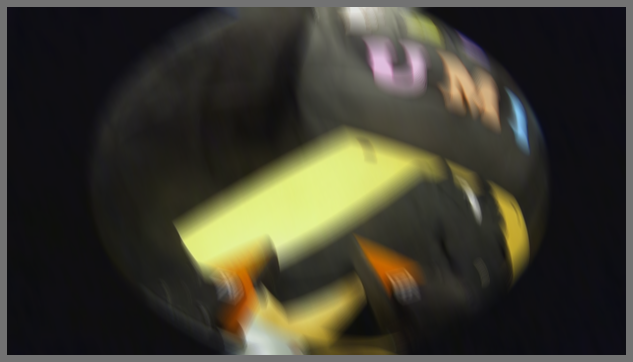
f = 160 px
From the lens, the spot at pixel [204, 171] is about 0.456 meters away.
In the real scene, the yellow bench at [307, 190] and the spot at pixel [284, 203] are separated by 0.057 meters, point to point.
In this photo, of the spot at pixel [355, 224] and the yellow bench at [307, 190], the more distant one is the yellow bench at [307, 190].
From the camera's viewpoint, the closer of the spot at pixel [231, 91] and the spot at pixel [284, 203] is the spot at pixel [284, 203].
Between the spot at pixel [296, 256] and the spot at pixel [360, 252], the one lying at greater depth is the spot at pixel [296, 256].
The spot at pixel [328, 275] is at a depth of 0.156 meters.
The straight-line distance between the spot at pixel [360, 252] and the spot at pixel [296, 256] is 0.104 meters.
